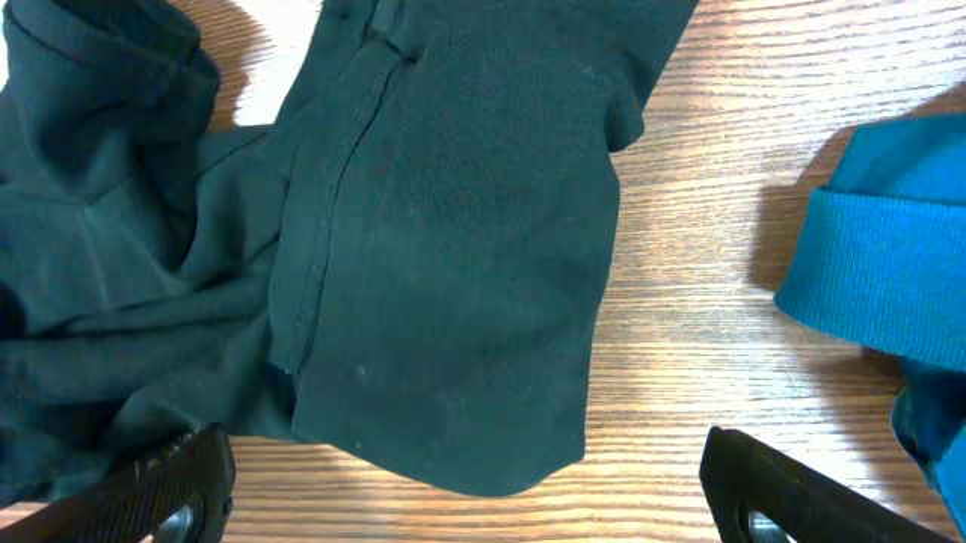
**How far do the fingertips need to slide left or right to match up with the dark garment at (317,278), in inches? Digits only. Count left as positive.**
2.6

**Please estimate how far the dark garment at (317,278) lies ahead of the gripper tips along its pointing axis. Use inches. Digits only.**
4.1

